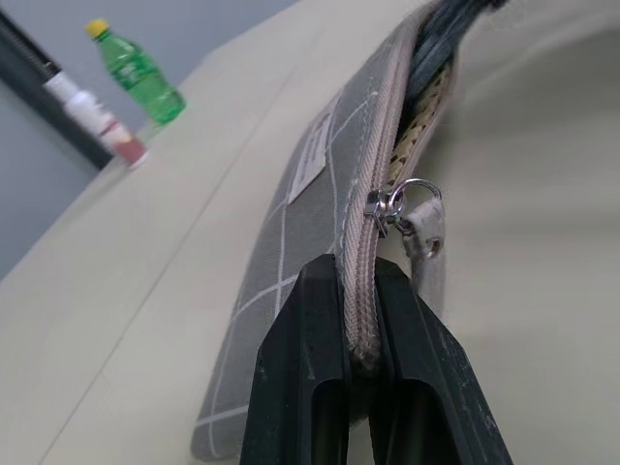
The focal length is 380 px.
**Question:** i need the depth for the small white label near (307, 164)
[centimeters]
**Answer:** 17.2 cm from the camera.

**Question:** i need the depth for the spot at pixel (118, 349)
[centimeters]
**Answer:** 23.7 cm from the camera.

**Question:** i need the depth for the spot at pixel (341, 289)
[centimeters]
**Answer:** 7.5 cm from the camera.

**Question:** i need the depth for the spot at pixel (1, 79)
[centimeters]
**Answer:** 72.9 cm from the camera.

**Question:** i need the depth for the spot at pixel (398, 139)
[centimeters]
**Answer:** 11.5 cm from the camera.

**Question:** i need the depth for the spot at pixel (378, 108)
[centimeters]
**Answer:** 10.8 cm from the camera.

